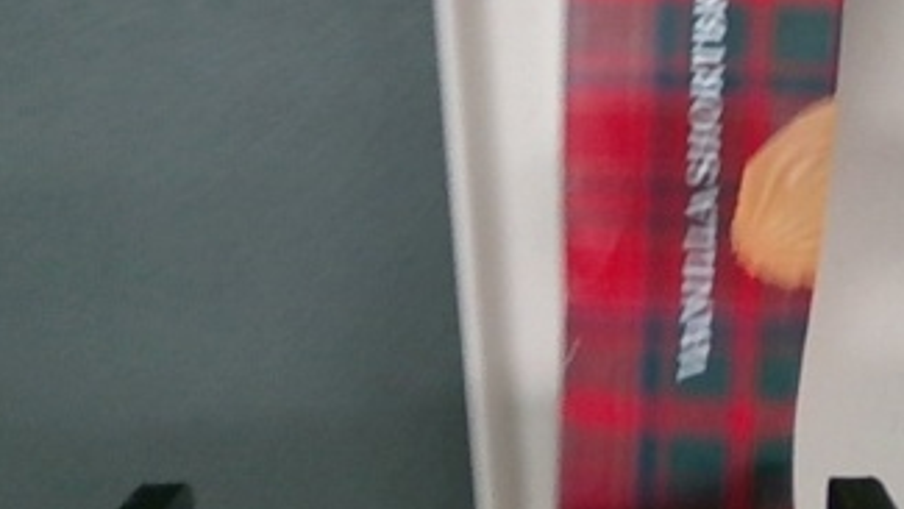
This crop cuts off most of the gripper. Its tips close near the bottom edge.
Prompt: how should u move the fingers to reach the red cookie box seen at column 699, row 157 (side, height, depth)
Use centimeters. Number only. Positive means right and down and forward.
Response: (+2.9, -5.1, -0.1)

